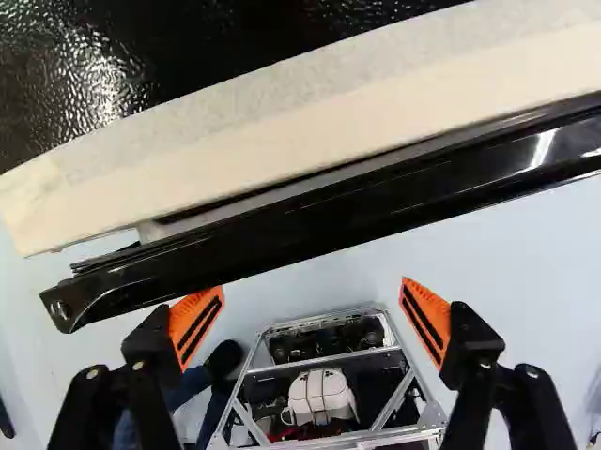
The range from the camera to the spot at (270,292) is 99.5 cm.
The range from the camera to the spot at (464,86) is 9.9 cm.
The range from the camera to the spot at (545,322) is 95.8 cm.
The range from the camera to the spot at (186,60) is 10.5 cm.
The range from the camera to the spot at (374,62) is 9.9 cm.
